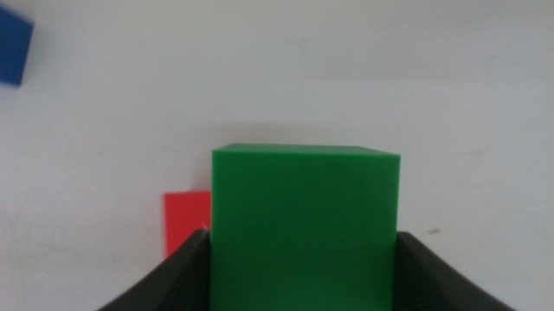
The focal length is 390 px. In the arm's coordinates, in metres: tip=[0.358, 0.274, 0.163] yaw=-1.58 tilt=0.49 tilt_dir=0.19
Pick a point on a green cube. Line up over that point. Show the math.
Green cube: at (305, 198)
Going straight down, the gripper lands at: (299, 258)
Gap right in the image ≈ 0.002 m
Gap up in the image ≈ 0.019 m
Image right, in the arm's axes = (cos(yaw), sin(yaw)) = (cos(-1.58), sin(-1.58)) = (-0.009, -1.000)
Image up, in the arm's axes = (-sin(yaw), cos(yaw)) = (1.000, -0.009)
Move = gap right × image right + gap up × image up = 0.002 × (-0.009, -1.000) + 0.019 × (1.000, -0.009) = (0.019, -0.002) m
New position = tip + move = (0.358, 0.274) + (0.019, -0.002) = (0.377, 0.272) m
Length of the move = √(0.019² + (-0.002)²) = 0.019 m
Lined up before the move (within 0.02 m)? 0.019 < 0.02, so yes
